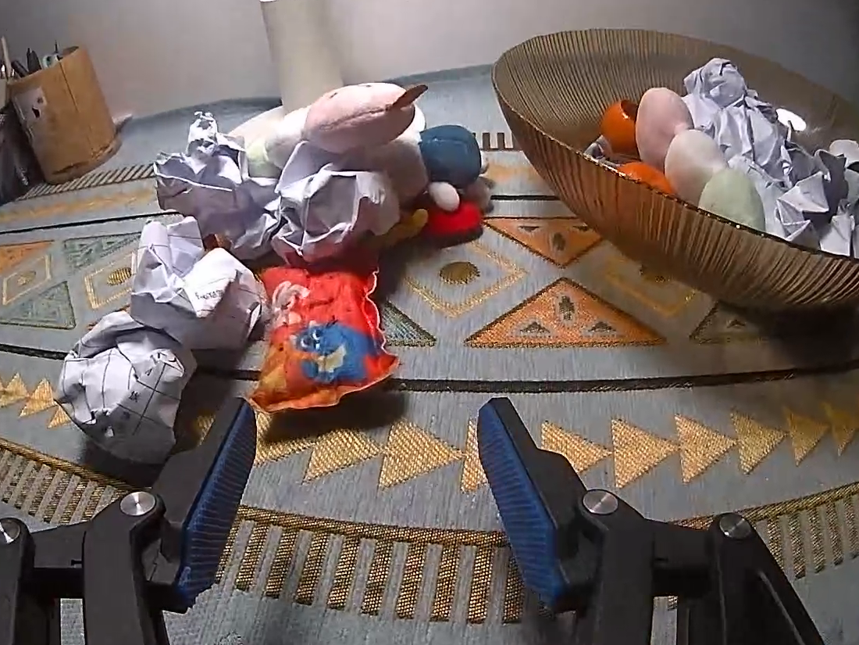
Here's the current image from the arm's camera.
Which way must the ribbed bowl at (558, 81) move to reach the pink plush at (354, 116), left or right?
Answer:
left
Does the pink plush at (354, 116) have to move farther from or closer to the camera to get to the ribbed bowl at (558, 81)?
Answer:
farther
